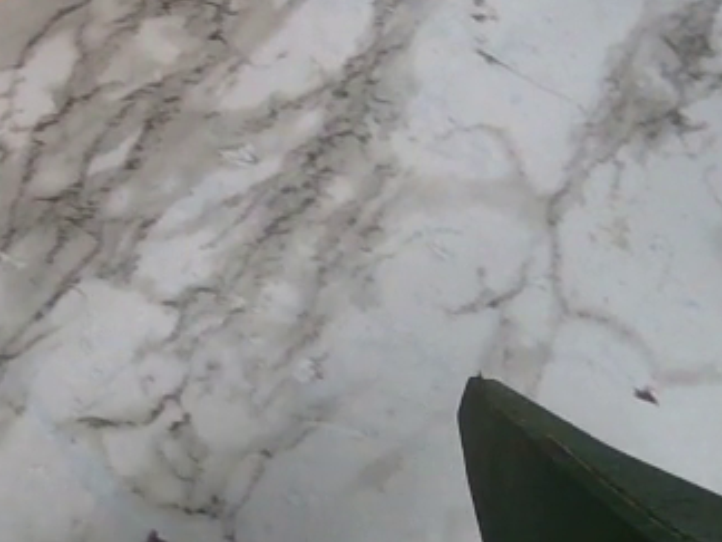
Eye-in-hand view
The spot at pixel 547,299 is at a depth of 27.7cm.
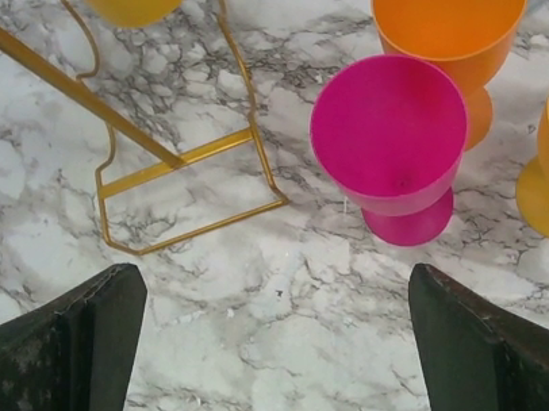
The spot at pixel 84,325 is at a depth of 11.0cm.
